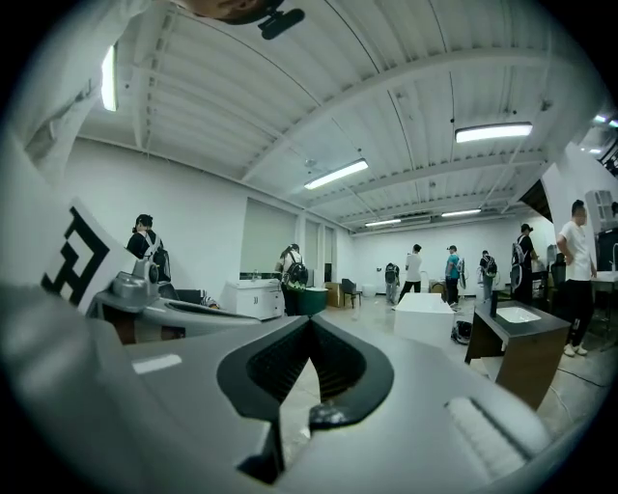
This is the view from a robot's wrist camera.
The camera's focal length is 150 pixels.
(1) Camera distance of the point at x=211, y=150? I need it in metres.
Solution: roughly 1.876 m
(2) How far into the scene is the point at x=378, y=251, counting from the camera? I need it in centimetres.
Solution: roughly 529.3 cm
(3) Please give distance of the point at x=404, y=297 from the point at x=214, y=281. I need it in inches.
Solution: roughly 132.4 in
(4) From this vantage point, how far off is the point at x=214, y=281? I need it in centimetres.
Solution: roughly 222.2 cm
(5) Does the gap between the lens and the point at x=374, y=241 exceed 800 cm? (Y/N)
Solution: N
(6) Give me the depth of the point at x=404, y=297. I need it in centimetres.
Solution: roughly 229.8 cm
